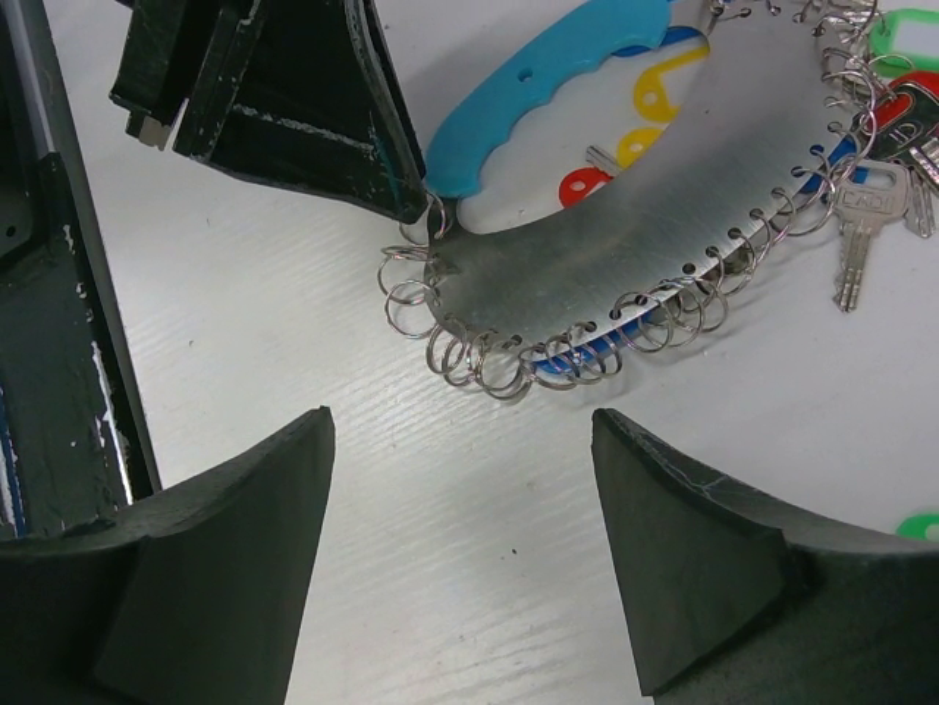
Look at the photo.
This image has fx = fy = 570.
[request] Horizontally speaking, does the green tag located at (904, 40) need to move left or right to be in the middle of the image?
[reply] left
[request] As pictured, are the gripper fingers to the right or the left of the silver key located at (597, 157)?
[reply] left
[request] Along the gripper's pointing axis, does a displacement of 60 millimetres leave the fingertips short of the plane level with the green tag?
[reply] Yep.
[request] Is a 60 millimetres forward movement of the gripper going to undershoot the silver key with the fingertips?
[reply] Yep.
